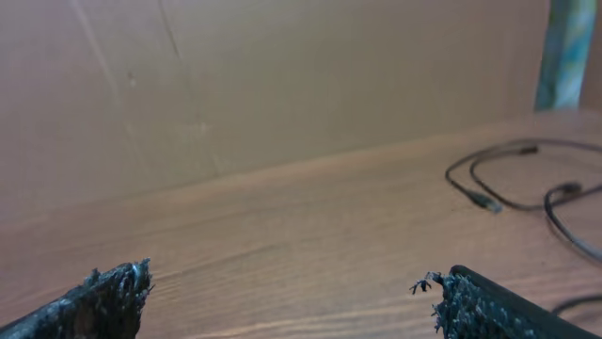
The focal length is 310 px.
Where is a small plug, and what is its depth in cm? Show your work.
Pixel: (482, 201)
Endpoints: (466, 192), (500, 209)
Apparent size = sqrt((500 - 466)^2 + (209 - 192)^2) = 38 px
Actual size ≈ 4.7 cm
Distance from the camera = focal length * actual size / apparent size = 310 * 4.7 / 38 = 38.3 cm
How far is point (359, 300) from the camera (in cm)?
30.0
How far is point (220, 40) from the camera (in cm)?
54.5
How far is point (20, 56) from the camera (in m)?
0.54
